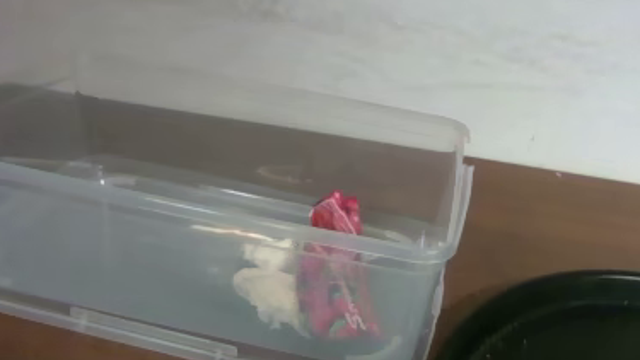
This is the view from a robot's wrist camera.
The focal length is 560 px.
Prompt: How much farther from the viewer is pixel 521,215 than pixel 389,307? I need it in centimeters.
Response: 22.9cm farther.

Prompt: How much farther from the viewer is pixel 180,67 than pixel 280,91? I need it in centimeters.
Response: 19.1cm farther.

Prompt: How much farther from the viewer is pixel 200,34 than pixel 432,120? I need it in centimeters.
Response: 21.4cm farther.

Prompt: How much distance separates the camera from pixel 591,45? I need it in centimeters.
Response: About 54.4cm from the camera.

Prompt: If you stretched a string from pixel 180,67 straight to pixel 521,215, how long would it be? I need it in centimeters.
Response: 39.8cm or so.

Prompt: Compute the norm of the vector from pixel 432,120 to pixel 591,45. I need it in centimeters.
Response: ~25.6cm

